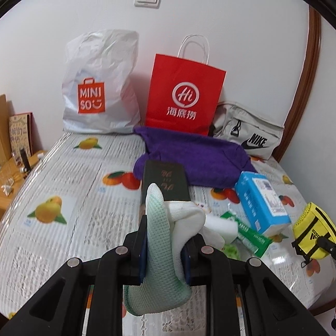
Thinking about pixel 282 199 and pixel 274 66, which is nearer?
pixel 282 199

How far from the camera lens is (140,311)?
0.223 feet

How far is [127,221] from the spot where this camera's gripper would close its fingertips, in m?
0.153

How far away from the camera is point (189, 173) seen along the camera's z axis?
0.345 metres

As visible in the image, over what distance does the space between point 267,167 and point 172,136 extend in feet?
1.350

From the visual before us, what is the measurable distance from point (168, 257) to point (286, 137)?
0.921 meters

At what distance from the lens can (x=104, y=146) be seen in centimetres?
41.9

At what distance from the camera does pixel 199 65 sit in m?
0.411

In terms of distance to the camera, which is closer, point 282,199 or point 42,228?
point 42,228

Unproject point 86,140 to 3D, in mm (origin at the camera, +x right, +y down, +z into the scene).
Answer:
(-239, -84, 423)

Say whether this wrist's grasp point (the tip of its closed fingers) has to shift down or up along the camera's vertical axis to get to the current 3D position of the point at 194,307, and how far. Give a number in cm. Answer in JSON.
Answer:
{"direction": "down", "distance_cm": 15.1}

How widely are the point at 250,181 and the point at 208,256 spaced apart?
1.050ft

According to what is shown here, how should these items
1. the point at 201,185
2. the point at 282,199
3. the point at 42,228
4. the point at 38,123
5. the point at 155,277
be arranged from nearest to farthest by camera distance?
the point at 155,277
the point at 42,228
the point at 201,185
the point at 282,199
the point at 38,123

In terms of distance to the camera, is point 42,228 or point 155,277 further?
point 42,228

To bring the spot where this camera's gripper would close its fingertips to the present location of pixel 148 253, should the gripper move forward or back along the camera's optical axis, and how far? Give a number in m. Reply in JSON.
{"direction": "back", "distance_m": 0.048}

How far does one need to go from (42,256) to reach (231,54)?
32.03 inches

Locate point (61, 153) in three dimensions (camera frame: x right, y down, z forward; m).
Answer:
(-0.287, -0.046, 0.360)

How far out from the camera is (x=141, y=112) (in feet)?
1.967

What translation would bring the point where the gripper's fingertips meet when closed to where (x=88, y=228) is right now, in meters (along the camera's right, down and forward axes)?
(-0.129, 0.054, 0.097)

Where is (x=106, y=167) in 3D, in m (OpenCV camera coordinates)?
(-0.145, -0.003, 0.354)

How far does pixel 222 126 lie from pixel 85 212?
52.9 centimetres

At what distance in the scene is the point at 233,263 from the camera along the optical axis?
0.066 m

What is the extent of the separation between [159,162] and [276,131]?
57.8 cm

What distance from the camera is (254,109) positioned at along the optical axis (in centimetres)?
63.5

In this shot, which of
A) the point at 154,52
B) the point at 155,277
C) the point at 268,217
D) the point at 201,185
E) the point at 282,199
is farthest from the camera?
the point at 154,52

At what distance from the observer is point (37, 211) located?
21.3 centimetres

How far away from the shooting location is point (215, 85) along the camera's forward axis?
451 millimetres
